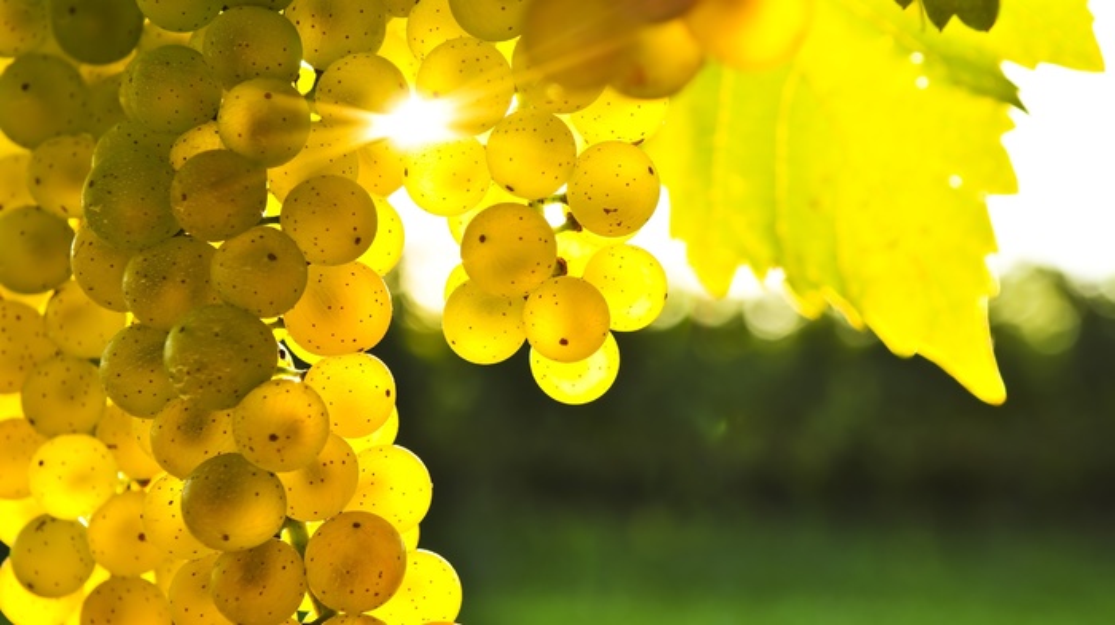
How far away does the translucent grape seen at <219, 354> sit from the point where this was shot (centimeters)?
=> about 27.4 cm
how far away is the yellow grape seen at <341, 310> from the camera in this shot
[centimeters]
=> about 28.8 cm
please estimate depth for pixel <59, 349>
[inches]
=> about 13.1 in
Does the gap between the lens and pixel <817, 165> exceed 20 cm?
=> yes
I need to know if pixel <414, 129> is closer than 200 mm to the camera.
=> no
